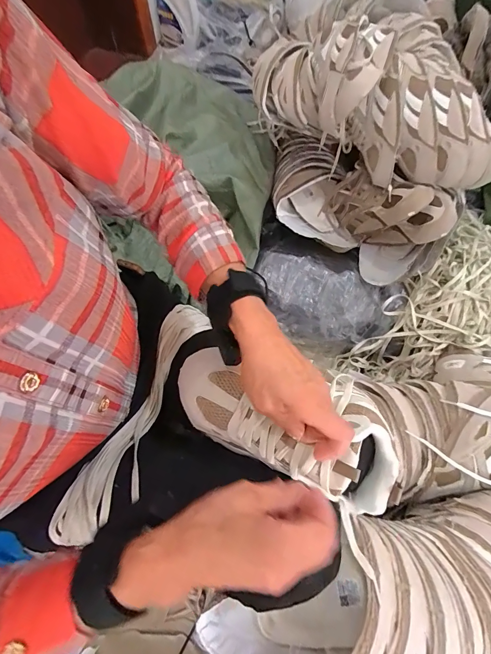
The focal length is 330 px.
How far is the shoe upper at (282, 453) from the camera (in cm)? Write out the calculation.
Opposite edges: (186, 359), (399, 470)
Real size: about 25.5 cm
Size in pixels = sqrt((399 - 186)^2 + (470 - 359)^2) = 240 px
Depth = focal length * real size / size in pixels = 330 * 25.5 / 240 = 35.1 cm
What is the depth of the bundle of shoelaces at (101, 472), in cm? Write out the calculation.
Opposite edges: (205, 316), (72, 546)
Real size: about 30.9 cm
Size in pixels = sqrt((205 - 72)^2 + (546 - 316)^2) = 266 px
Depth = focal length * real size / size in pixels = 330 * 30.9 / 266 = 38.3 cm
